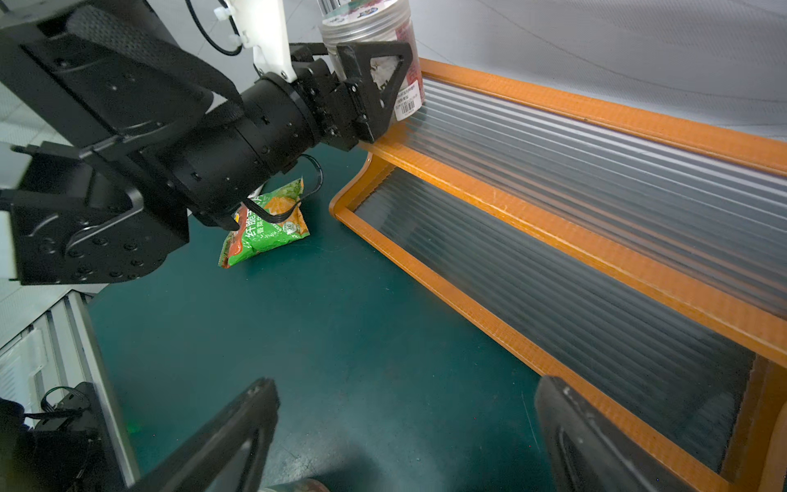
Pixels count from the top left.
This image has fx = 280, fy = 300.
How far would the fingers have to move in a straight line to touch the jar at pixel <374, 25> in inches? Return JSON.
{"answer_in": 10.1}
